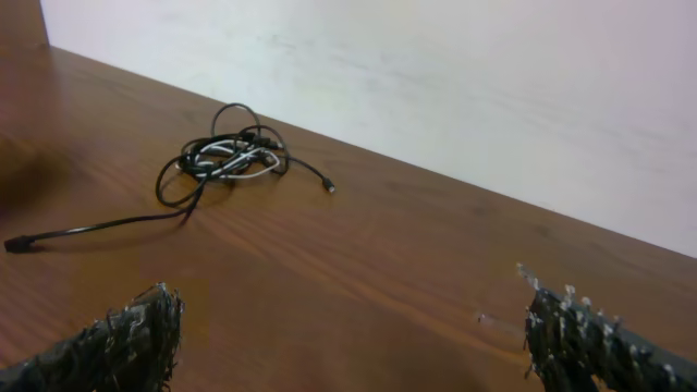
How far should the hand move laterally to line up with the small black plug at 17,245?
Left by 29.1 cm.
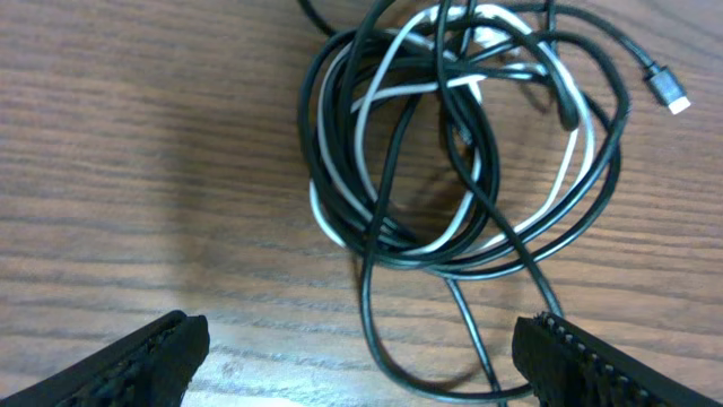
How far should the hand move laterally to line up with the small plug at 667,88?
Right by 17.2 cm.
